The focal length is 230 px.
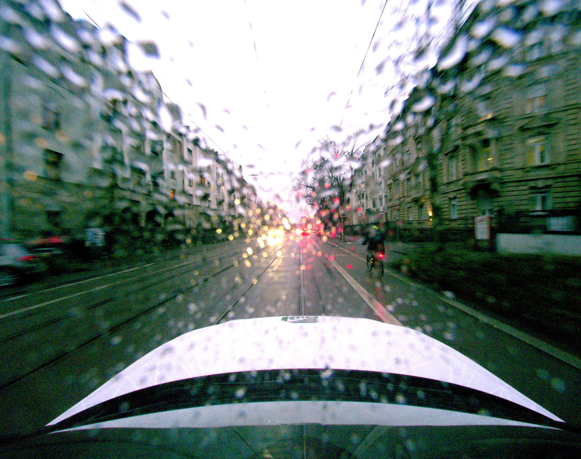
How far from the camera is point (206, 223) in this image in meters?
31.0

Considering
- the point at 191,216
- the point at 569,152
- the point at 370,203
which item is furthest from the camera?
the point at 370,203

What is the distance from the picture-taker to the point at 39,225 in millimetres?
15568

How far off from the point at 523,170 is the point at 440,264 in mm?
17318

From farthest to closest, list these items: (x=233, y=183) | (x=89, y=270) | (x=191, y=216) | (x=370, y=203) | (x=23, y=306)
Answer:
(x=233, y=183) → (x=370, y=203) → (x=191, y=216) → (x=89, y=270) → (x=23, y=306)

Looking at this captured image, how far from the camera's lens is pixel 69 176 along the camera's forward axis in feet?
57.8

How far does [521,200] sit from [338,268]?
18.1 m

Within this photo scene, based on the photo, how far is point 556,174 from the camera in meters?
15.9

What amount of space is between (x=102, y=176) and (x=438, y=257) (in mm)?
24957

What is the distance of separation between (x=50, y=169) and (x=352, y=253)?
21534mm

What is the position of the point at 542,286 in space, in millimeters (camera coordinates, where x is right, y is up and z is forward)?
(4482, -1003, 3969)

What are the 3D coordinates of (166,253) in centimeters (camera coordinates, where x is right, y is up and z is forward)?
(-927, -176, 1750)

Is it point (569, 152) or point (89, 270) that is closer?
point (89, 270)

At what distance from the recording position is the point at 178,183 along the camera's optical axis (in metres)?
32.9

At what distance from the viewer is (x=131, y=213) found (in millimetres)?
23039

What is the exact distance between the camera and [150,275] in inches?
343

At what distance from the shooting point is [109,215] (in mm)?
15446

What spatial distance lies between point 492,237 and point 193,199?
37128mm

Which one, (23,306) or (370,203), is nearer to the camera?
(23,306)

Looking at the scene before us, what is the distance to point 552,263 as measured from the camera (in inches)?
164

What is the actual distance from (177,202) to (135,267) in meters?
18.6

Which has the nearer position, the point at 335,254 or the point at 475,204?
the point at 335,254

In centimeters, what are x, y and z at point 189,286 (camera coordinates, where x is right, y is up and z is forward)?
(-285, -158, 661)
